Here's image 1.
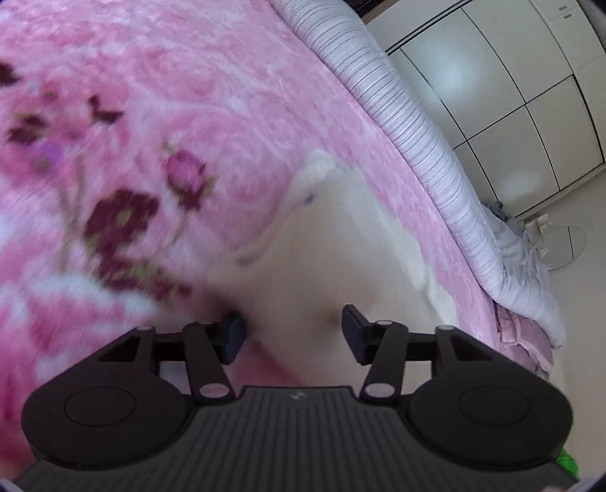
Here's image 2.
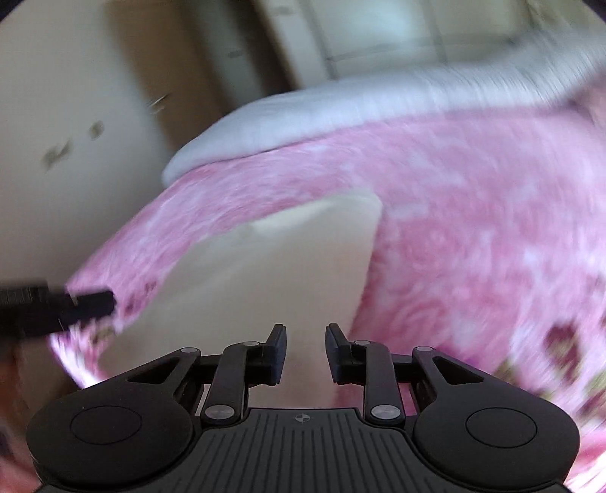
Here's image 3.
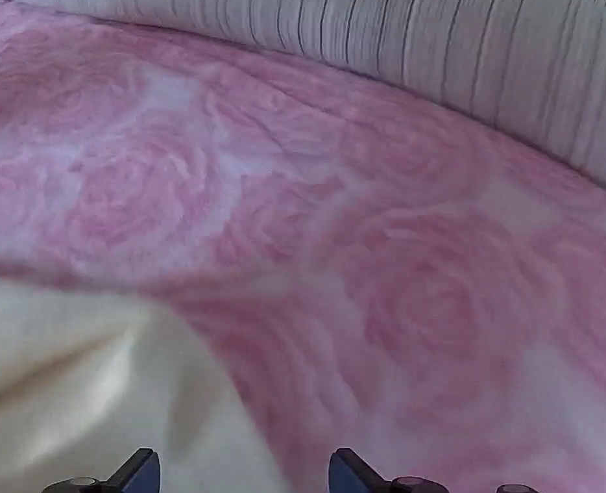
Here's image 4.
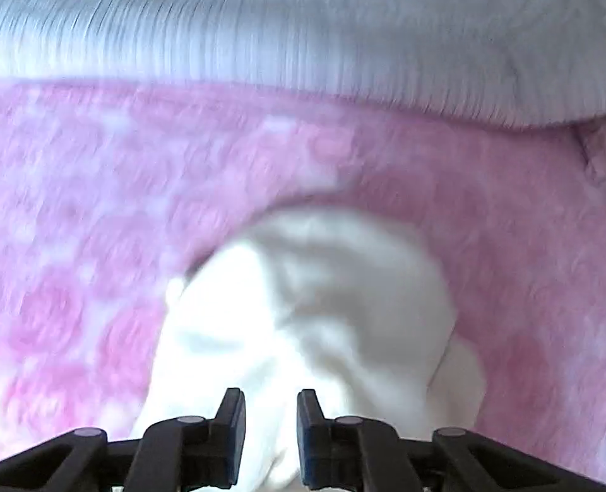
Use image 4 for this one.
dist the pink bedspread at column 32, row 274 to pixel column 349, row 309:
0.4 metres.
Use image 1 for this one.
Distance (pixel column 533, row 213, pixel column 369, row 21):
2.0 metres.
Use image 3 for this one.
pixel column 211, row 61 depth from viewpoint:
0.4 metres.
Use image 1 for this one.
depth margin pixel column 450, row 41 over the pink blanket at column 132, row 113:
1.2 metres.
